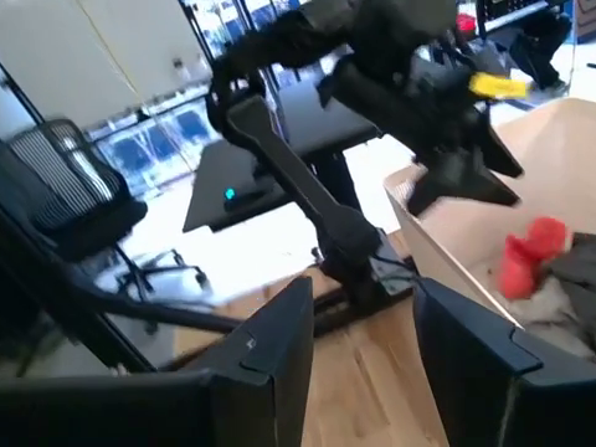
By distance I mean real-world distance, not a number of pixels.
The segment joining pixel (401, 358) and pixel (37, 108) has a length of 305.3 centimetres.
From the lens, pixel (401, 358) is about 54.9 centimetres away.
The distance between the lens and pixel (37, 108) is 279.2 centimetres.
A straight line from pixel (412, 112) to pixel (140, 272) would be 244.4 centimetres long.
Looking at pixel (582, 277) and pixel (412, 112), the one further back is pixel (582, 277).
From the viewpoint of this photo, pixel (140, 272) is 252.5 centimetres away.
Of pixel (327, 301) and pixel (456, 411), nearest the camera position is pixel (456, 411).
